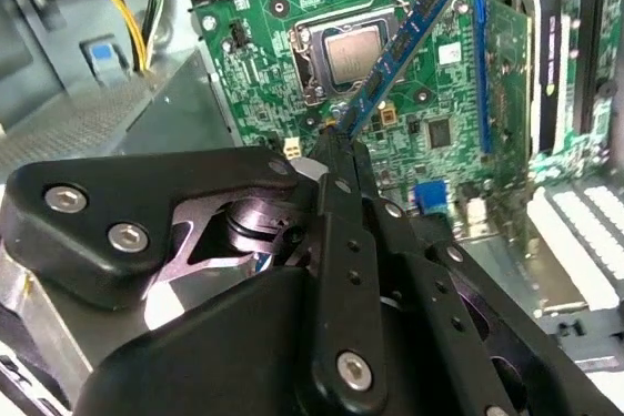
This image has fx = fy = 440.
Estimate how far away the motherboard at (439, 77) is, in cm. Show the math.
Real size ≈ 25.8 cm
Endpoints: (210, 77), (613, 77)
Size in pixels = 613 − 210 = 403 px
Depth = focal length × real size / size in pixels = 440 × 25.8 / 403 = 28.2 cm
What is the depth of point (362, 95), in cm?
18.2
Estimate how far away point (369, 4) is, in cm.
25.4
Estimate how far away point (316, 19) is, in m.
0.259
